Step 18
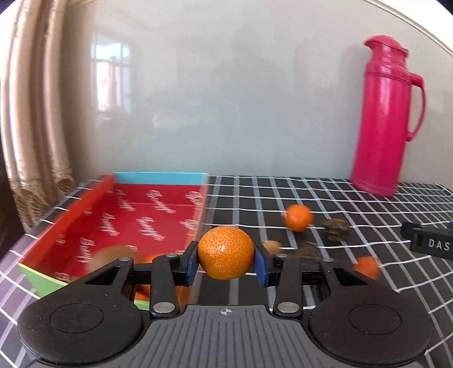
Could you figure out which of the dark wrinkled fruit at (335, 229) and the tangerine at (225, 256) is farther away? That's the dark wrinkled fruit.
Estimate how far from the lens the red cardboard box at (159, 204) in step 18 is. Looks like 0.348 meters.
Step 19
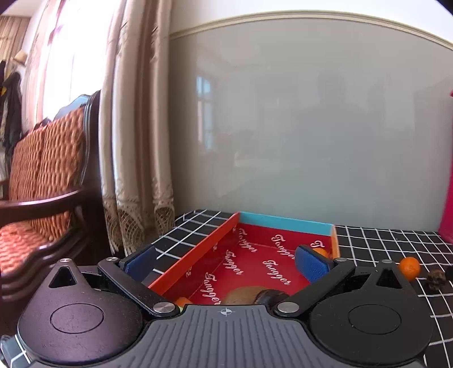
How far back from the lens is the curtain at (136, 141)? Depth: 0.515 meters.
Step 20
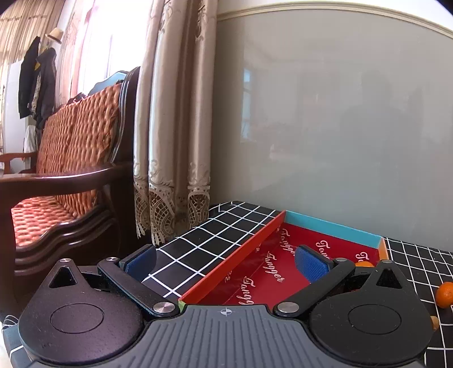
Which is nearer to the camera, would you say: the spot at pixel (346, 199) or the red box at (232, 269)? That's the red box at (232, 269).
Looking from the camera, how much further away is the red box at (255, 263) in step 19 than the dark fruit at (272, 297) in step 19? The red box at (255, 263) in step 19 is 0.156 meters farther back.
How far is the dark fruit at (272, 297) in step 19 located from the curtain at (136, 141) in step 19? About 0.507 meters.
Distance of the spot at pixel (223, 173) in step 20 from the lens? 0.600 meters or so.
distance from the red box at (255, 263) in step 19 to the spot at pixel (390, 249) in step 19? About 0.279 meters.
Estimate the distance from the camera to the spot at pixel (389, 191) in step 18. It's about 0.394 meters away.
